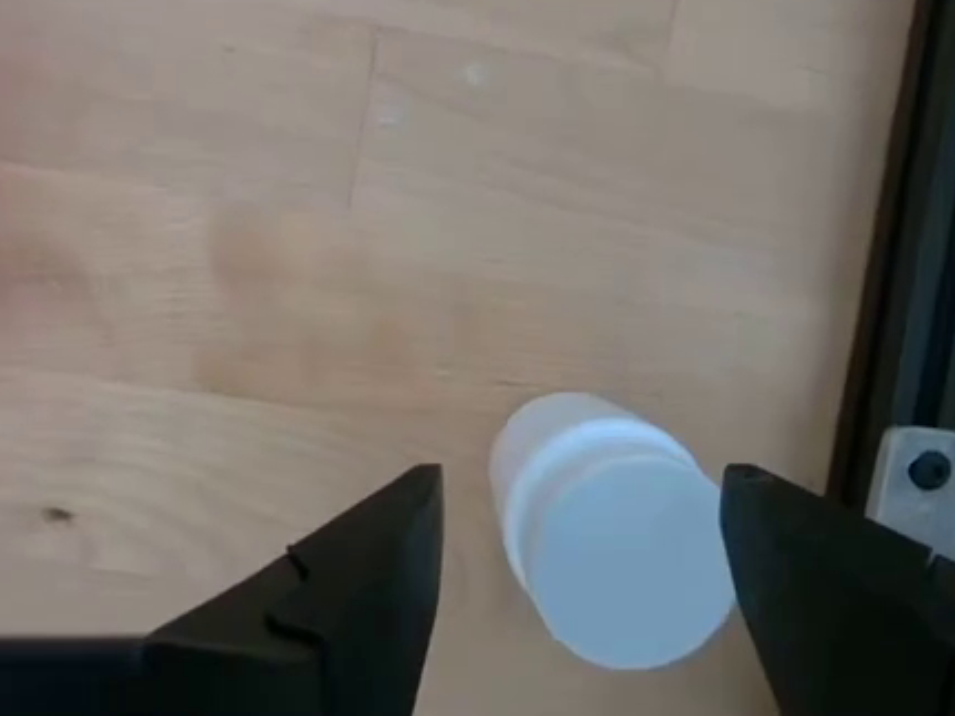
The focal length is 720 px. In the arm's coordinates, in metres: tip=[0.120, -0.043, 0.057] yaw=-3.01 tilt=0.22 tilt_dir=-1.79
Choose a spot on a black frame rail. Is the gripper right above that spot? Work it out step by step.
Black frame rail: pixel (929, 213)
Spot straight below the gripper: (539, 416)
Offset right in the picture ≈ 0.097 m
Offset up in the picture ≈ 0.047 m
Picture right, in the arm's axes = (cos(yaw), sin(yaw)) = (cos(-3.01), sin(-3.01)) = (-0.991, -0.131)
Picture up, in the arm's axes = (-sin(yaw), cos(yaw)) = (0.131, -0.991)
Move = offset right × picture right + offset up × picture up = 0.097 × (-0.991, -0.131) + 0.047 × (0.131, -0.991) = (-0.090, -0.059) m
Target = tip + move = (0.120, -0.043) + (-0.090, -0.059) = (0.030, -0.102) m
Length of the move = √((-0.090)² + (-0.059)²) = 0.108 m
Lined up (within 0.02 m)? 0.108 ≥ 0.02, so no
